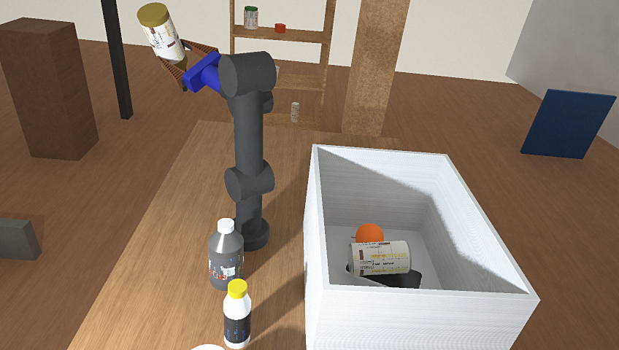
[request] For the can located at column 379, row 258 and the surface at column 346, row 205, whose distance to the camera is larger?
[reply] the surface at column 346, row 205
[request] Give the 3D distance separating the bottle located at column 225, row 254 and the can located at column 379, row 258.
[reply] 11.8 inches
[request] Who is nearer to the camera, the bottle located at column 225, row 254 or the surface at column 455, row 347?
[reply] the surface at column 455, row 347
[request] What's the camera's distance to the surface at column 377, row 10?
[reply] 98.1 inches
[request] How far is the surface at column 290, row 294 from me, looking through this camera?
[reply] 30.6 inches
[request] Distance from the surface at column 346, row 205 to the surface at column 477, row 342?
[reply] 16.6 inches
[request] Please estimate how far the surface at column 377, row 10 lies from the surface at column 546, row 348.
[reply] 81.0 inches
